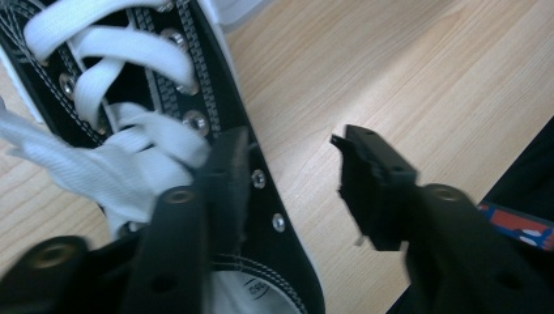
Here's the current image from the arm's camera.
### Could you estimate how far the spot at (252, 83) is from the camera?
about 18.6cm

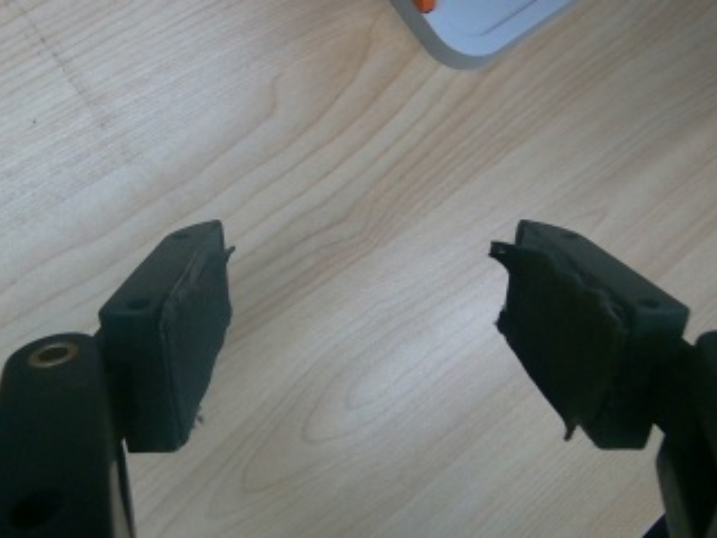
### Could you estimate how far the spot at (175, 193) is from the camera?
about 19.2cm

